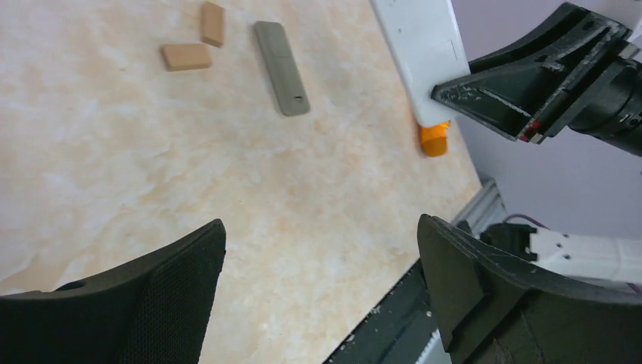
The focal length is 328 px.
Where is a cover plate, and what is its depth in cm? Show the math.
Location: (281, 68)
Endpoints: (265, 21), (296, 115)
Span in the image = √((296 − 265)² + (115 − 21)²) = 99 px
Actual span ≈ 13.3 cm
Depth = focal length × actual span ÷ span in the image = 328 × 13.3 ÷ 99 = 44.1 cm
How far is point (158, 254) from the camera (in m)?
0.099
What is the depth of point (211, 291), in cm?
12.8
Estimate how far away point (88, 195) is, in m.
0.288
